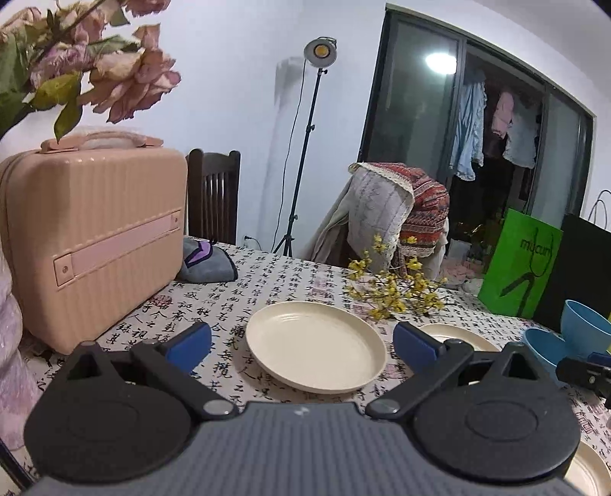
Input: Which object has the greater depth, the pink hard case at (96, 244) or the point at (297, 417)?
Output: pink hard case at (96, 244)
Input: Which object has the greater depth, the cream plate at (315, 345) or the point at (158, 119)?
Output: point at (158, 119)
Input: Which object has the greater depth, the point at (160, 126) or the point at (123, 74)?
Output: point at (160, 126)
